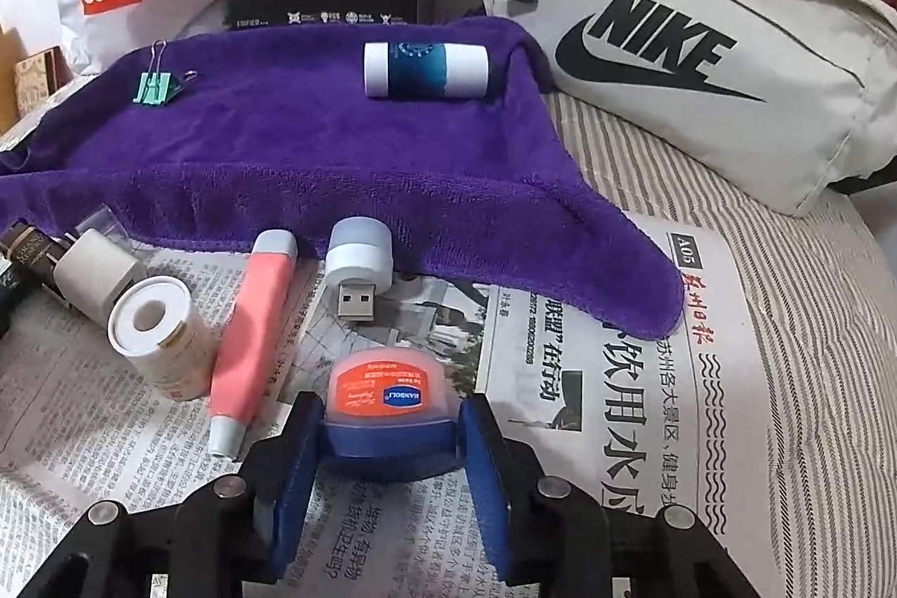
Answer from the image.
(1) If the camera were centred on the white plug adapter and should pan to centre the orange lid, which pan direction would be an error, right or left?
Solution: left
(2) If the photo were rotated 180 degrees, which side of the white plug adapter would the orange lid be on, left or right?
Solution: left
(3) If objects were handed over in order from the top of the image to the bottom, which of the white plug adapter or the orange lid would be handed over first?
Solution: the white plug adapter
